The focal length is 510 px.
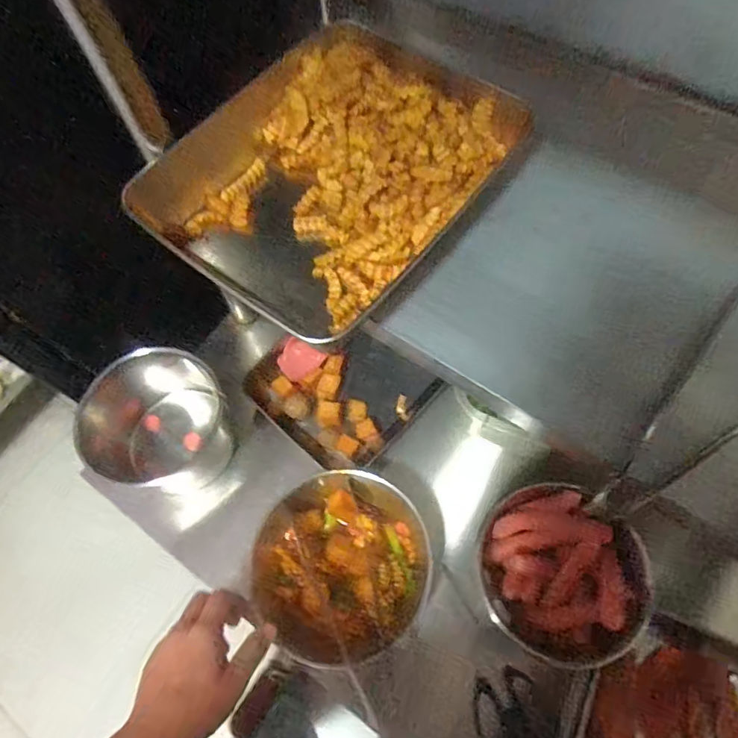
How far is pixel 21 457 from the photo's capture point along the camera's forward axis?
1.45 meters

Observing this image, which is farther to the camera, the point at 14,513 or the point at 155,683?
the point at 14,513

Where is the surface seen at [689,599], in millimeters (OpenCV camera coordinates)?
(478, 343, 757)

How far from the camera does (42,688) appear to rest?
1436 millimetres

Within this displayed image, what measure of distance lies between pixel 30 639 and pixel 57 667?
114 mm

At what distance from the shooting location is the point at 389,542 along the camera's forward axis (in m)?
0.56

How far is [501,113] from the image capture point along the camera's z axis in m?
0.46

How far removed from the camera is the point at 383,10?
54.9 cm

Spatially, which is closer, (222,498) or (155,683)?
(155,683)

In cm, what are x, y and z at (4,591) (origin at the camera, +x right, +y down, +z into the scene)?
(-99.4, 60.5, 141.1)

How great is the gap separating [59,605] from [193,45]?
1615 mm

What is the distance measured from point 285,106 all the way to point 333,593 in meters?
0.49

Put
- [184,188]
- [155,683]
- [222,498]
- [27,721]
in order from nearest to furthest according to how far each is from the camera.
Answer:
1. [155,683]
2. [184,188]
3. [222,498]
4. [27,721]

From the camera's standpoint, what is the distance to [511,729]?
508 mm

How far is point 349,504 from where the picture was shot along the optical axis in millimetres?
560

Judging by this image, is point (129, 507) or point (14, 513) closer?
point (129, 507)

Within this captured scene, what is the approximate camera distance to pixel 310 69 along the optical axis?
48.9cm

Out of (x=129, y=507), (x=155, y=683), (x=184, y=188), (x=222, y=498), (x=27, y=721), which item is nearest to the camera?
(x=155, y=683)

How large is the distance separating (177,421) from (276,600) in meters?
0.26

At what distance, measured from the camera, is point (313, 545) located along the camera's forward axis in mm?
562

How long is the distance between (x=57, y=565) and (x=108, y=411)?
1.19 metres

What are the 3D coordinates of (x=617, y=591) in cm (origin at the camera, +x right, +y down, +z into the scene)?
(23.2, 20.7, 47.5)

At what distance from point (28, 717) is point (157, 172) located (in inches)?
64.29
